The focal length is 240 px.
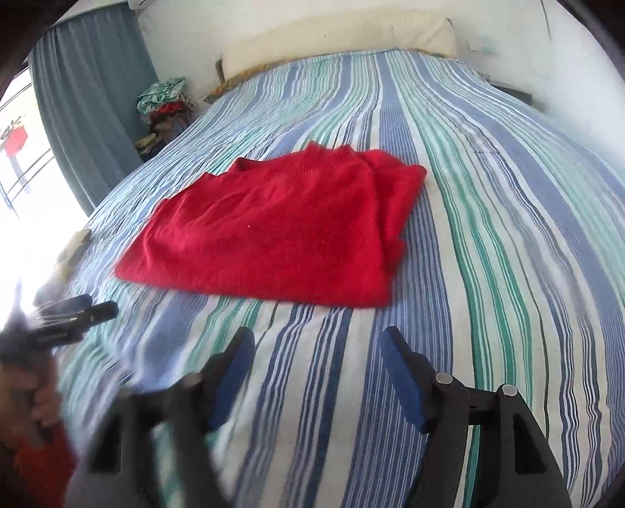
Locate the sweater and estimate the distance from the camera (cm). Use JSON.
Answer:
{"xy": [273, 234], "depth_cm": 20.1}

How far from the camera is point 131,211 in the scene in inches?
15.65

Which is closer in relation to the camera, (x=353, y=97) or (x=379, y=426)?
(x=379, y=426)

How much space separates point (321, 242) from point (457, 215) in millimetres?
117

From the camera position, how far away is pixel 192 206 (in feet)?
0.923

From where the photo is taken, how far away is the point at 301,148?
331mm

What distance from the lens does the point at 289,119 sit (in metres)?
0.507

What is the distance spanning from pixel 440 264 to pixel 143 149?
7.156ft

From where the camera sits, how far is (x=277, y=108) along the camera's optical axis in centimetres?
80.8

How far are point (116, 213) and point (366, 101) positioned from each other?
0.719 m

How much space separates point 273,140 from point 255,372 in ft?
1.294

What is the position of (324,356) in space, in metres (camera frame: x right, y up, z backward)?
(0.006, -0.051, -0.131)

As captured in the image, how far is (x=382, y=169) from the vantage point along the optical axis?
228 millimetres

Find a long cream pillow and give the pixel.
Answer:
[335,37]

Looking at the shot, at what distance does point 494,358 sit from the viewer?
97 mm

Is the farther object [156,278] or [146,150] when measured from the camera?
[146,150]

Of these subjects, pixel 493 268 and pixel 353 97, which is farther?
pixel 353 97

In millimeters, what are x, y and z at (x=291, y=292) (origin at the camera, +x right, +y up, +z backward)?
(-16, -18, -166)

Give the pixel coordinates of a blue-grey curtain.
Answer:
[90, 105]

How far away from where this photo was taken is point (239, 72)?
122.0cm
